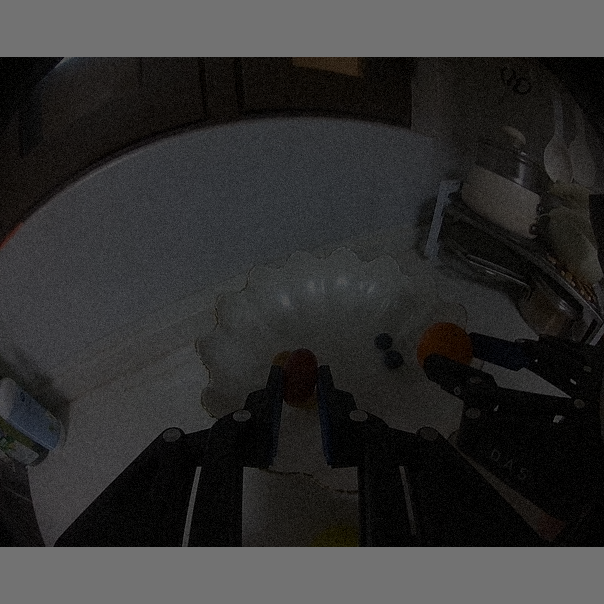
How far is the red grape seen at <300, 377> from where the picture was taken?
113 mm.
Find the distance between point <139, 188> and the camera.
162 mm.
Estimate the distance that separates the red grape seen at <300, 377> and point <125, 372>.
291 mm.
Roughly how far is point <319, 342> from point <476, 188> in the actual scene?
368 mm.
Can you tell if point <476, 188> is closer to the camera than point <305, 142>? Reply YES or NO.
NO.
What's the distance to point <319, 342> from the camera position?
280 mm.
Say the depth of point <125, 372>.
256 mm.
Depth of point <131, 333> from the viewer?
246 mm.
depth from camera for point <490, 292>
344 mm.
